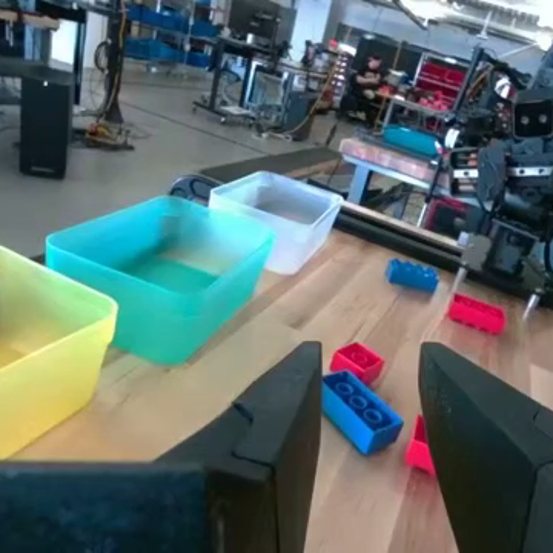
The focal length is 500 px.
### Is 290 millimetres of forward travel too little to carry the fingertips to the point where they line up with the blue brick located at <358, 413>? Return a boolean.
False

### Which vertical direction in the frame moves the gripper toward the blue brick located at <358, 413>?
down

